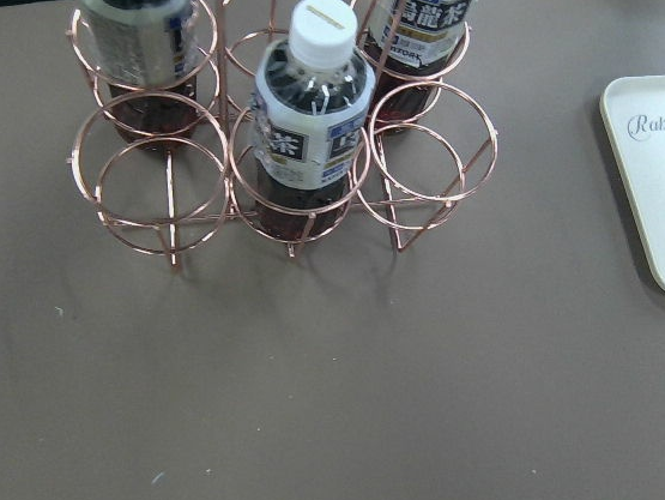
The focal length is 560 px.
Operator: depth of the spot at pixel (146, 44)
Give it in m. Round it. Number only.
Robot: 0.32
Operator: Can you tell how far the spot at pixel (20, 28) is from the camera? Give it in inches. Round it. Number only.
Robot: 17
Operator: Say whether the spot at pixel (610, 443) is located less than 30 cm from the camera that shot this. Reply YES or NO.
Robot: NO.
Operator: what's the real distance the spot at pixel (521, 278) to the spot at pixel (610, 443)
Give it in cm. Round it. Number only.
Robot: 14
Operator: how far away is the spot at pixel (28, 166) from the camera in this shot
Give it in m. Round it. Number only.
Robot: 0.40
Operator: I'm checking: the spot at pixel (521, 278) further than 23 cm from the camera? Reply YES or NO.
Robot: YES.
